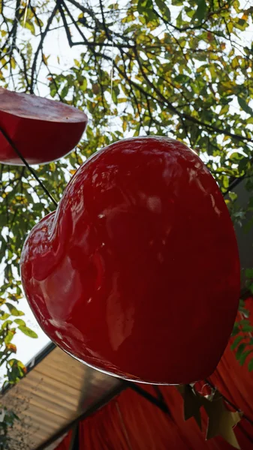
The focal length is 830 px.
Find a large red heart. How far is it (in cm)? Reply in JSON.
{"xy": [138, 265], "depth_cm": 146.6}
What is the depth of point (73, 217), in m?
1.546
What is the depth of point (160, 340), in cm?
146.8
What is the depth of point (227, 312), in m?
1.529
